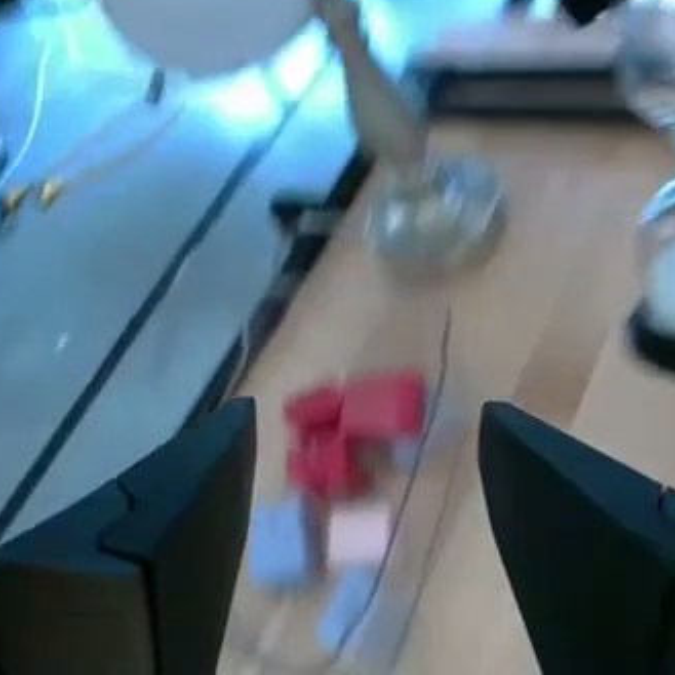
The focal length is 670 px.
In the camera's picture, would you move the gripper up or down to point at the blue block at <282, 544>?
down
how much further does the gripper need to advance to be level with the blue block at <282, 544>
(in millimeters) Leave out the unit.
293
sideways move needed to align with the blue block at <282, 544>? (in millimeters) Leave out the unit. Use signs: + is right.
-27
